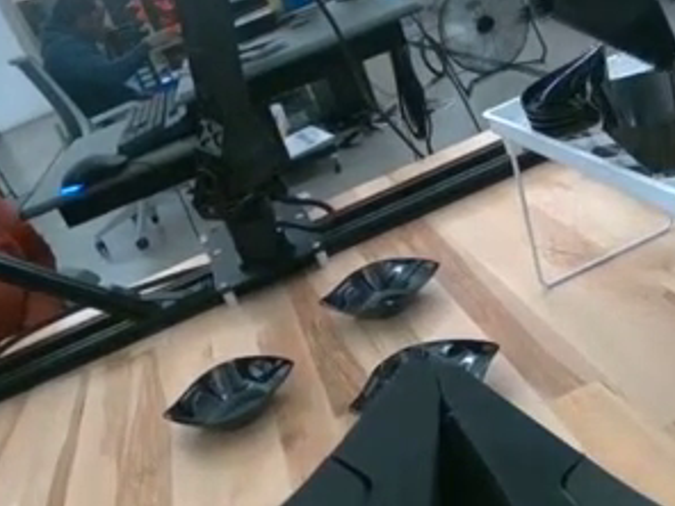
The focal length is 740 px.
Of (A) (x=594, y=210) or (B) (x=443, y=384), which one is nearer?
(B) (x=443, y=384)

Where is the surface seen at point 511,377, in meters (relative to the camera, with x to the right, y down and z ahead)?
(0.121, 0.086, 0.505)

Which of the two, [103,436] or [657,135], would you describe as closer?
[657,135]

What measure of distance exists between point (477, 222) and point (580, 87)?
0.956 ft

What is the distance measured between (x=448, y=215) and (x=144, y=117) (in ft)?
2.51

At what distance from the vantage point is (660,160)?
0.37 meters

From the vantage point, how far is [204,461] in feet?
1.82

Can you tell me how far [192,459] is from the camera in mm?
564

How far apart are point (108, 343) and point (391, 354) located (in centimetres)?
36.9

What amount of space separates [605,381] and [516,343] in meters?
0.09

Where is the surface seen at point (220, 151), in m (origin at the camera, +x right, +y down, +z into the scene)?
(-0.113, -0.099, 0.728)

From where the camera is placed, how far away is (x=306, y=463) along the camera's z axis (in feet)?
1.65

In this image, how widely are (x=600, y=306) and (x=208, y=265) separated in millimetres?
460

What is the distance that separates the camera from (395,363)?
1.795ft

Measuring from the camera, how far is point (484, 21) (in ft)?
11.86

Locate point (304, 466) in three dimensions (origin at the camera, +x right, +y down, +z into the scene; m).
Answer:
(-0.022, 0.146, 0.502)

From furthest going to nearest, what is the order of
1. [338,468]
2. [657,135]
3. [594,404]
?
[594,404], [657,135], [338,468]

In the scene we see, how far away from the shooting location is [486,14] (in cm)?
359.6

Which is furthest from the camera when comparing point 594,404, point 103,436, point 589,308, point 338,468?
point 103,436

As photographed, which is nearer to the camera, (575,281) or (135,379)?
(575,281)

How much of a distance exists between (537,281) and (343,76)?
807 mm

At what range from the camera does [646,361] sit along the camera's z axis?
1.542 feet

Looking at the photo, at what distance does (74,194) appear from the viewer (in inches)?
47.65
